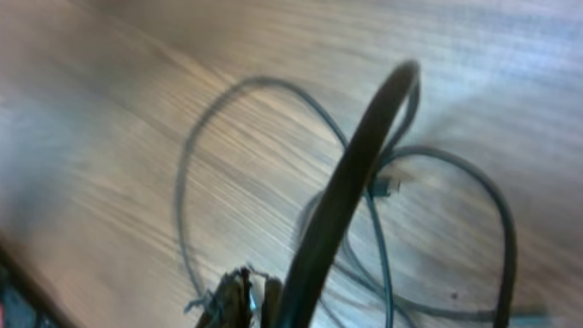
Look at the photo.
distance to the surface at x=130, y=324 minus distance to the surface at x=379, y=55 (mm)	142
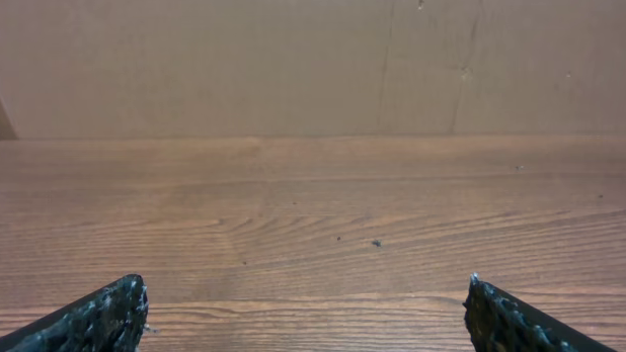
distance to the surface at x=288, y=174 minus distance to the surface at x=239, y=290 (mm)	192
